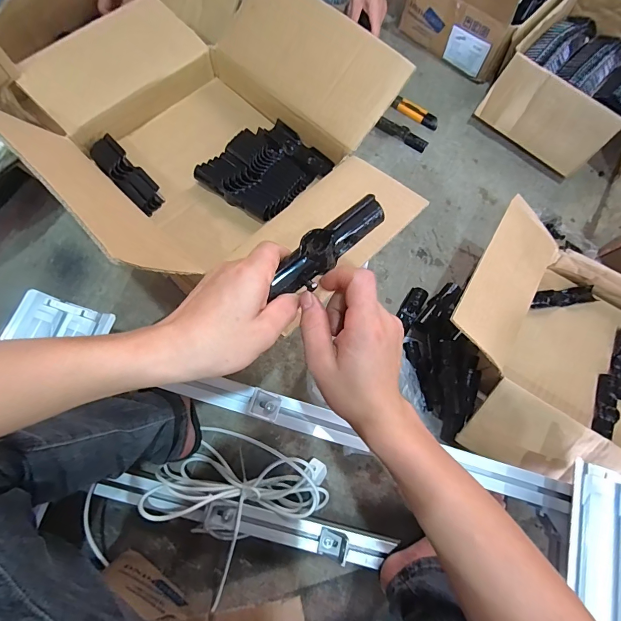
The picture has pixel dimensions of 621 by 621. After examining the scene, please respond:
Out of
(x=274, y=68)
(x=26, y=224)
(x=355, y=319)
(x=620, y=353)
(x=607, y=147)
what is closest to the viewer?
(x=355, y=319)

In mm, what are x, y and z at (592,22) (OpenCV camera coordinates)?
(714, -729, 944)

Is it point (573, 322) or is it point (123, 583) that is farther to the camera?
point (573, 322)

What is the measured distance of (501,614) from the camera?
0.25 meters

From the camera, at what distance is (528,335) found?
675mm

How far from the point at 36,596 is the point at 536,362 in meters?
0.73

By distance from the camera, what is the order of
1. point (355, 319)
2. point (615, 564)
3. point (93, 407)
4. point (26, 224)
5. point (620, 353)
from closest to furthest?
point (355, 319) < point (93, 407) < point (615, 564) < point (620, 353) < point (26, 224)

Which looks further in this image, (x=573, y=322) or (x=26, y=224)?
(x=26, y=224)

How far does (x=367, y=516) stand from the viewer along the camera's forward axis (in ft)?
2.26

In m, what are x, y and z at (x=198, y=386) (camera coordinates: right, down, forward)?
(-0.156, 0.106, 0.518)

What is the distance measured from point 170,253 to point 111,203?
0.361 feet

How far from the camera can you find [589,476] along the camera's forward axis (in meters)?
0.49

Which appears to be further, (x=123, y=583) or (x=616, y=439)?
(x=616, y=439)

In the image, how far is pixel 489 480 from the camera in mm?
566

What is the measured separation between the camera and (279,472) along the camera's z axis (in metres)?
0.63

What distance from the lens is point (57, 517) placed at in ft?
2.16

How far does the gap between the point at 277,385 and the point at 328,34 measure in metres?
0.57

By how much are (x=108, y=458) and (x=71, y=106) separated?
501 millimetres

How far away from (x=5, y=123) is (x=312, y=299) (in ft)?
1.34

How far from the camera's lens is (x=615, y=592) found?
0.46 meters

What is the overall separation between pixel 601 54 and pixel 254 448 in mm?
1216

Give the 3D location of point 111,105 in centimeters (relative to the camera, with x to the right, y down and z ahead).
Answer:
(-30.7, -31.5, 57.5)

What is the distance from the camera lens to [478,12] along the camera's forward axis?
2.758 feet
